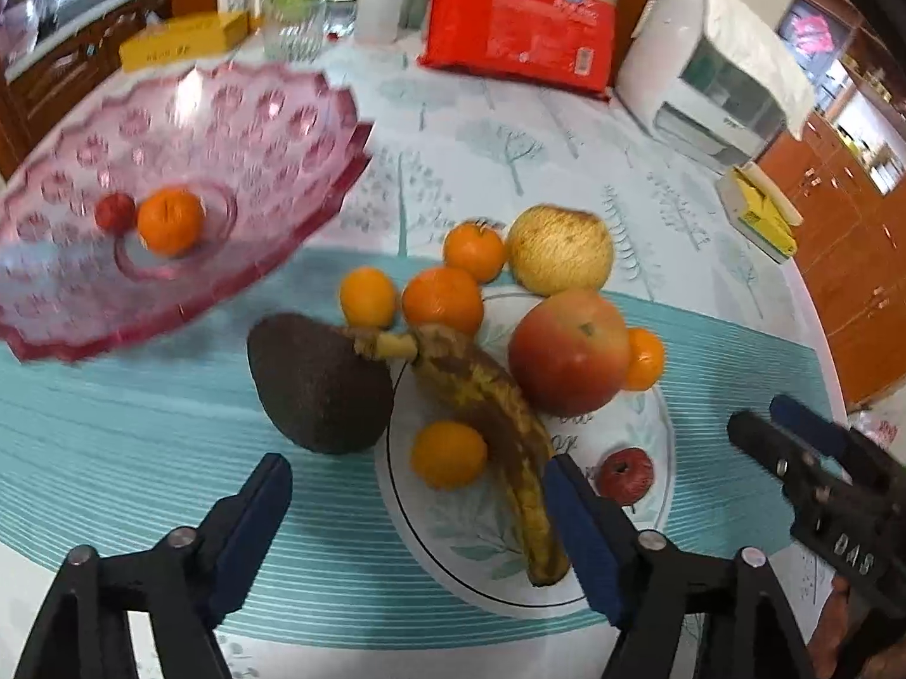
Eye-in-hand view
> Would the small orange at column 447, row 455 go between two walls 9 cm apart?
Yes
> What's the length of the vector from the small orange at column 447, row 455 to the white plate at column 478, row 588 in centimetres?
7.5
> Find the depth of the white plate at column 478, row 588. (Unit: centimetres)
17.2
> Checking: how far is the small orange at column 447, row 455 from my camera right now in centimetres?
17.2
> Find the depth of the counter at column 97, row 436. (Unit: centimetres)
16.6
